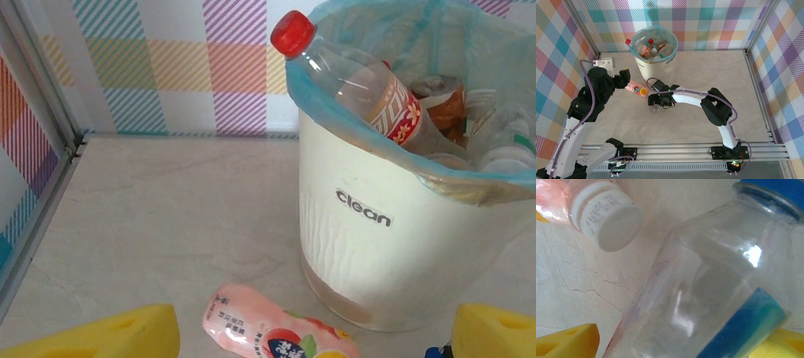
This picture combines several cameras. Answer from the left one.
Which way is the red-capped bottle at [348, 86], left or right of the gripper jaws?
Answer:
Right
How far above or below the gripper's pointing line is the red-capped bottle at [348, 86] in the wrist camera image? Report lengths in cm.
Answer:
Up 0.5 cm
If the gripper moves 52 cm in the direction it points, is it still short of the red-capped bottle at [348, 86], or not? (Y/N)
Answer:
N
